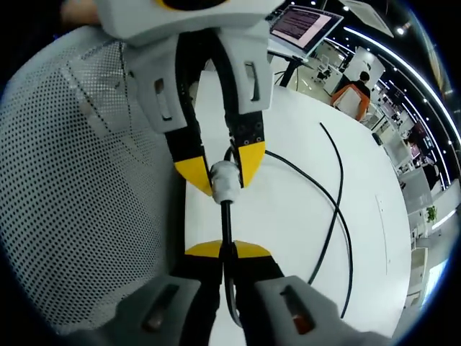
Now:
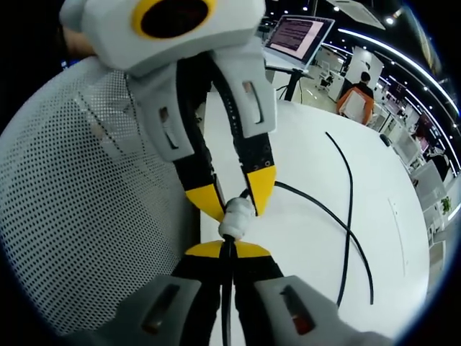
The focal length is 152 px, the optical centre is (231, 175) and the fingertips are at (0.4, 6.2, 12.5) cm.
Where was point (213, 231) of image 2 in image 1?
[198, 207]
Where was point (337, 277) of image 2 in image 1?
[313, 259]
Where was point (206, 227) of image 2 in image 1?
[191, 204]
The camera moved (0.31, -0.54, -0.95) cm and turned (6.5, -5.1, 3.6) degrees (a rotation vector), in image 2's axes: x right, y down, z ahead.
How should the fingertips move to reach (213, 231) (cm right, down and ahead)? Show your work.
Match in image 1: (198, 207)
Lens distortion: small
Without the rotation = (198, 207) rotated by (-6.5, 5.1, -3.6) degrees = (214, 227)
Disparity in y = 227 − 231 = -4 px, too small to triangulate
Estimated depth ≈ 20.3 cm
Right of the camera ≈ -2.5 cm
Down from the camera ≈ 7.9 cm
Offset = (right, down, depth) − fingertips = (-2.5, 7.9, 20.3) − (0.4, 6.2, 12.5) = (-2.9, 1.7, 7.8) cm
Between the fingers? no
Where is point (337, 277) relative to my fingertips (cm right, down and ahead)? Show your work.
Match in image 1: (313, 259)
Lens distortion: too large to triangulate
Estimated depth ≈ 16.5 cm
Right of the camera ≈ 17.9 cm
Down from the camera ≈ 17.2 cm
Offset = (right, down, depth) − fingertips = (17.9, 17.2, 16.5) − (0.4, 6.2, 12.5) = (17.5, 11.0, 4.0) cm
Between the fingers? no
